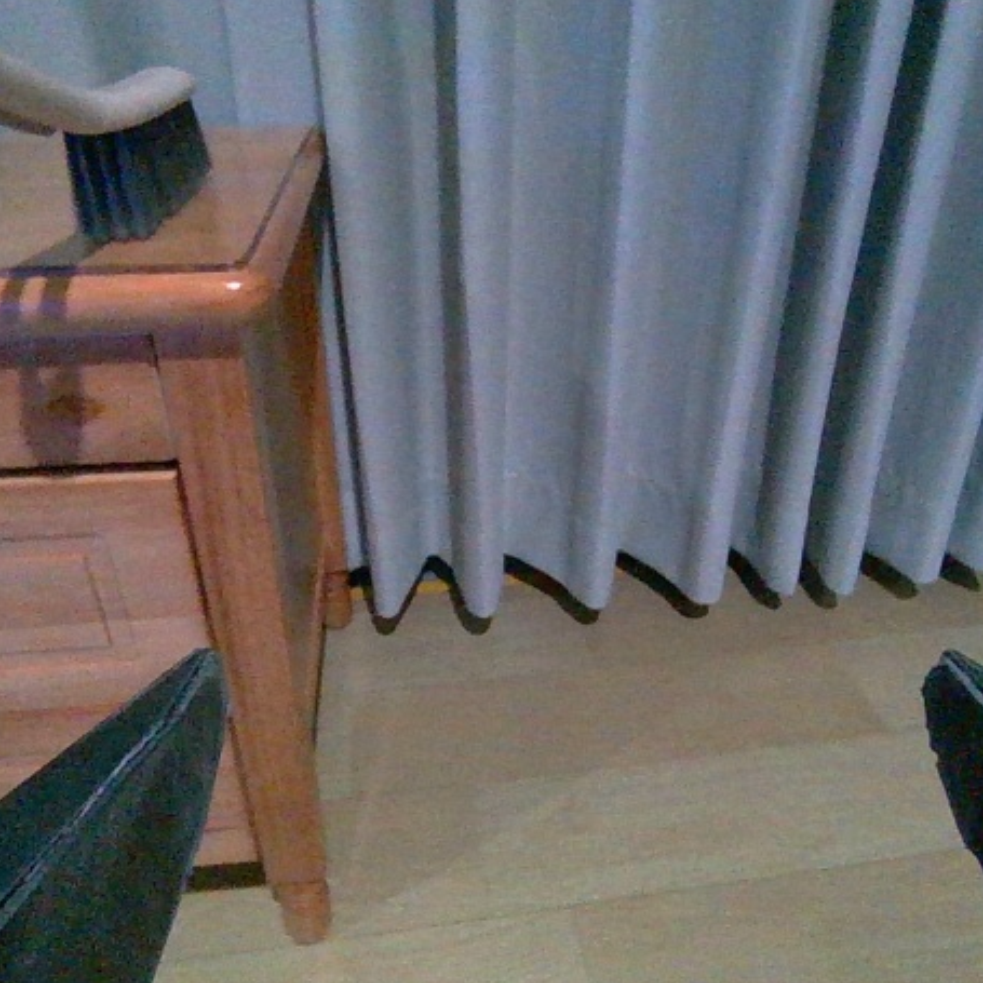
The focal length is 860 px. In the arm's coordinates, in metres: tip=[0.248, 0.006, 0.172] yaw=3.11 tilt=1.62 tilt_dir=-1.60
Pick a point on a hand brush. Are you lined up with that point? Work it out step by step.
Hand brush: pixel (48, 113)
Spot straight below the gripper: below the image
Gap right in the image ≈ -0.197 m
Gap up in the image ≈ 0.312 m
Image right, in the arm's axes = (cos(yaw), sin(yaw)) = (cos(3.11), sin(3.11)) = (-1.000, 0.032)
Image up, in the arm's axes = (-sin(yaw), cos(yaw)) = (-0.032, -1.000)
Move = gap right × image right + gap up × image up = -0.197 × (-1.000, 0.032) + 0.312 × (-0.032, -1.000) = (0.187, -0.318) m
New position = tip + move = (0.248, 0.006) + (0.187, -0.318) = (0.435, -0.312) m
Length of the move = √(0.187² + (-0.318)²) = 0.369 m
Lined up (within 0.02 m)? 0.369 ≥ 0.02, so no
